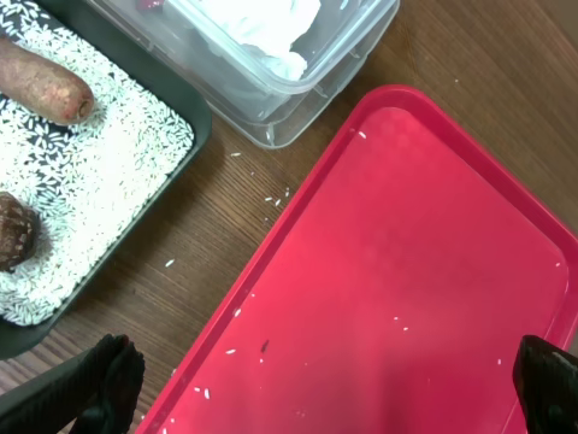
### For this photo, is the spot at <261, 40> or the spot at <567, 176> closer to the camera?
the spot at <261, 40>

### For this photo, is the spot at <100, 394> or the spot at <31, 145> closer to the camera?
the spot at <100, 394>

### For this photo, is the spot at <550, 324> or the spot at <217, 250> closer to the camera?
the spot at <217, 250>

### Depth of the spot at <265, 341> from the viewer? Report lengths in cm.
29.0 cm

